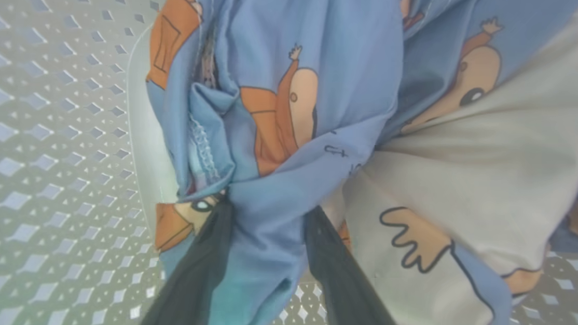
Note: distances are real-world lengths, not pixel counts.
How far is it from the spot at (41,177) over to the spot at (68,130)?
23 mm
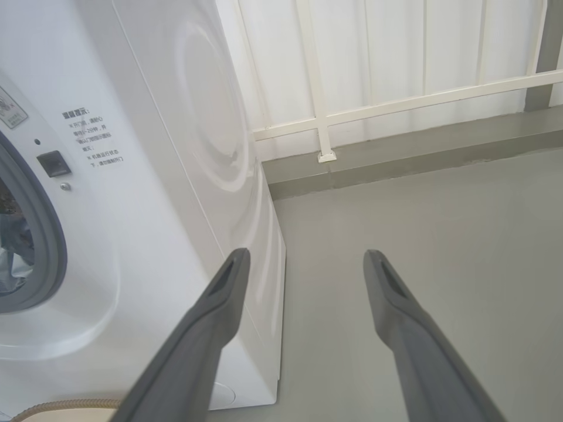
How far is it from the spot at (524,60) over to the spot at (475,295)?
1004 mm
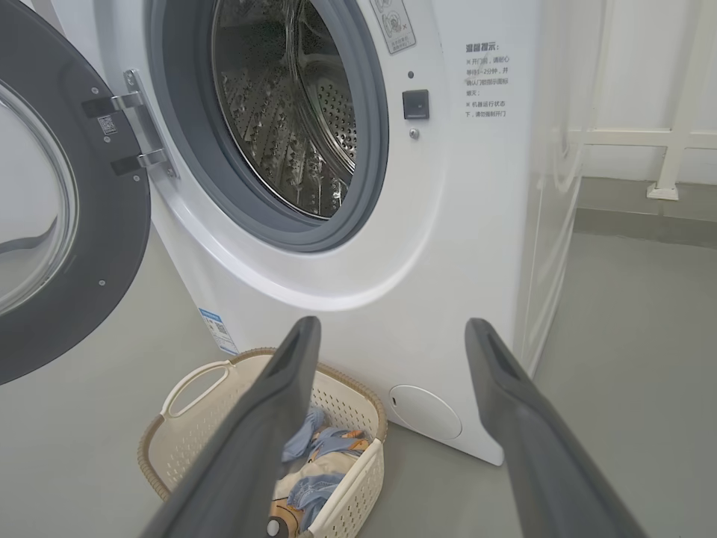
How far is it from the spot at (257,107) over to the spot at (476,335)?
727 mm
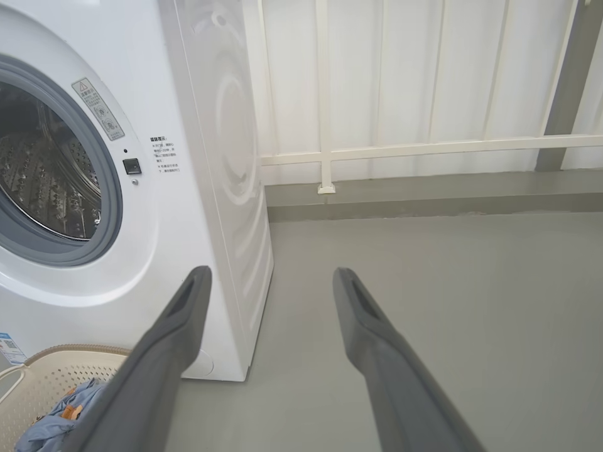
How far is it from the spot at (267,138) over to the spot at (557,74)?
1072 mm
